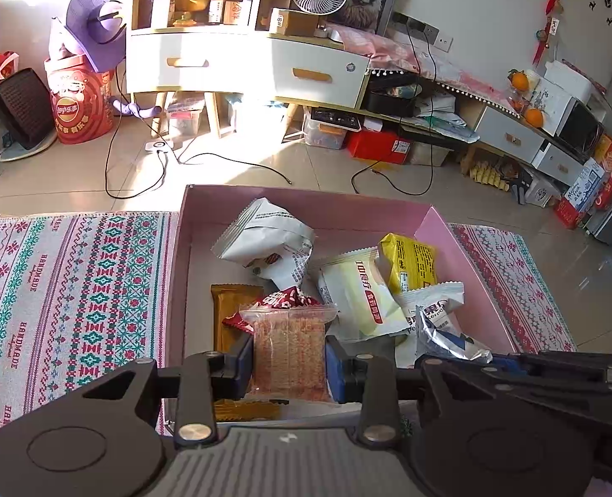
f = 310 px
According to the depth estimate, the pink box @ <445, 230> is 29.7 cm from the camera.
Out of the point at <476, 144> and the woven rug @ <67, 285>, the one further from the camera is the point at <476, 144>.
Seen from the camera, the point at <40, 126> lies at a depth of 80.4 cm.
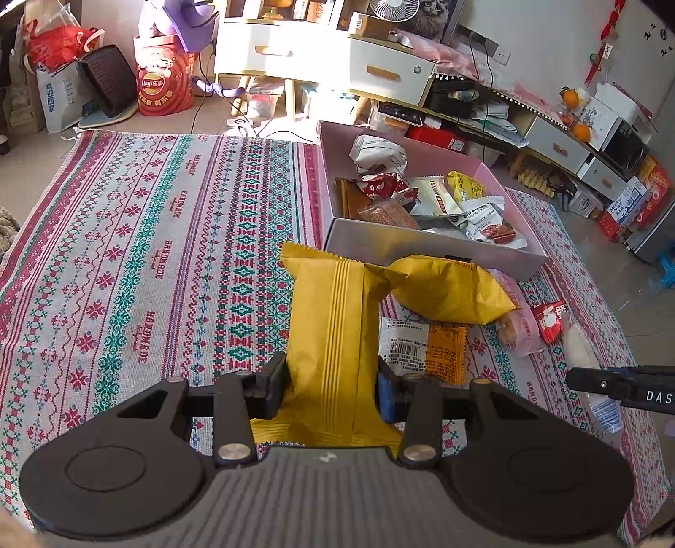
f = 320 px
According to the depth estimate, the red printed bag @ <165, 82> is 88.2 cm from the camera.
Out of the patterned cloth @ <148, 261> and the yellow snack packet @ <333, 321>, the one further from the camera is the patterned cloth.
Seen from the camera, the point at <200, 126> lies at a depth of 95.5 cm.
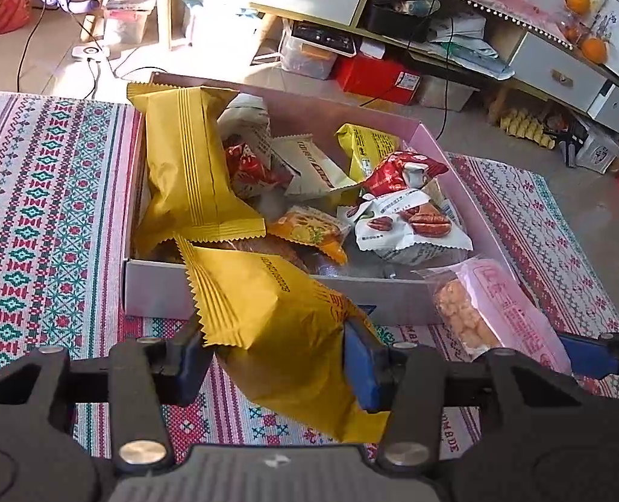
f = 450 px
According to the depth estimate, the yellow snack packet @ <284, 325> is 12.7 cm from the camera.
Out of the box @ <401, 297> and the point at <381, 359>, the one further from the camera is the box @ <401, 297>.
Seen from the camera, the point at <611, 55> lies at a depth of 128.7 cm.
